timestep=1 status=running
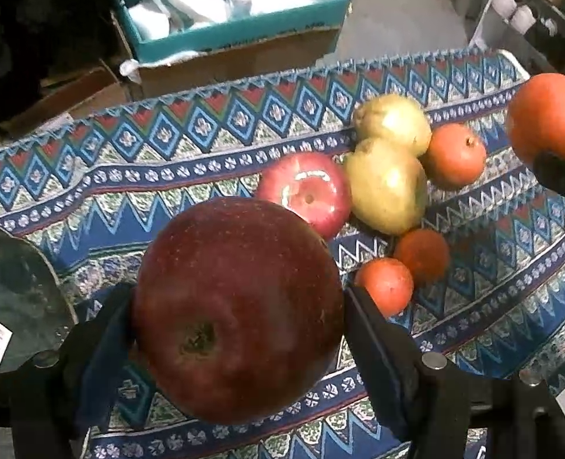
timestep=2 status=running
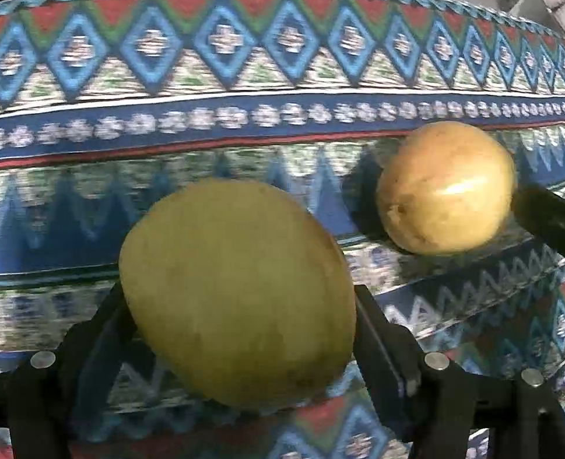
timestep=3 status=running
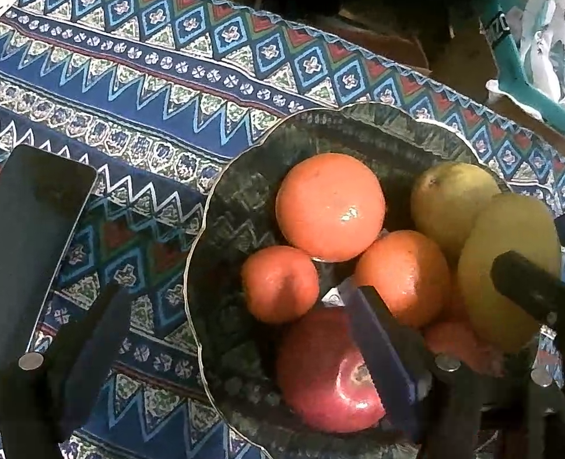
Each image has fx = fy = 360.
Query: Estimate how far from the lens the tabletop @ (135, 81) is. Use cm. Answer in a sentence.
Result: It's 24.1 cm away.
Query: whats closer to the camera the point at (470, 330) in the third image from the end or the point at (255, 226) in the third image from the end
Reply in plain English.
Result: The point at (255, 226) in the third image from the end, by the look of it.
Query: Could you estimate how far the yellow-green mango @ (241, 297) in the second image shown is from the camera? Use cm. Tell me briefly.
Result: About 7.6 cm from the camera.
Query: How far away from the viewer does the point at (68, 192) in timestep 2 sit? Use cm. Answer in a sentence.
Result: It's roughly 12.9 cm from the lens.
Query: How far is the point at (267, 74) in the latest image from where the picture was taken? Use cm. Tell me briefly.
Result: 26.8 cm or so.
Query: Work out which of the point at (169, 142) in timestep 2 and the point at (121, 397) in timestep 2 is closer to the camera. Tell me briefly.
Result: The point at (121, 397) in timestep 2, it seems.
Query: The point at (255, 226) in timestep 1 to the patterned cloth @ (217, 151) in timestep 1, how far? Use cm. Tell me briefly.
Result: Approximately 22.6 cm.
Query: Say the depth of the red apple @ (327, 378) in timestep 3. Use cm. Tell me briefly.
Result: 16.3 cm, roughly.
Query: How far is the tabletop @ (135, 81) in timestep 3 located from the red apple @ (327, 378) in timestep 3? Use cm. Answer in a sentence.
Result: My estimate is 24.2 cm.
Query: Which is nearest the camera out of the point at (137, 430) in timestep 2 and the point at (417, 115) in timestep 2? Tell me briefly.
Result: Closer: the point at (137, 430) in timestep 2
